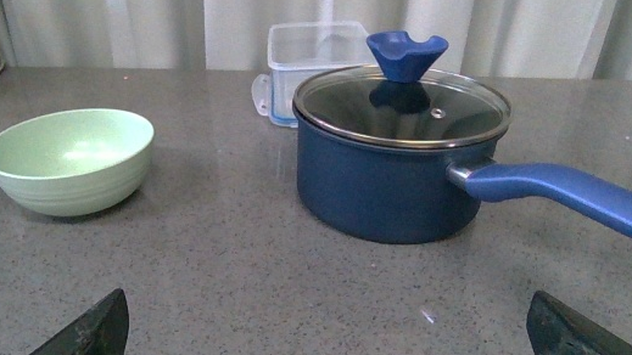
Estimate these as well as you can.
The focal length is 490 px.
[request] What side-to-side motion aligns the claw with the bowl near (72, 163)? A rough figure will do.
[reply] left by 0.21m
[request] If the hand keeps moving straight where it points, how far until the fingertips are level with the bowl? A rough figure will do.
[reply] around 0.34m
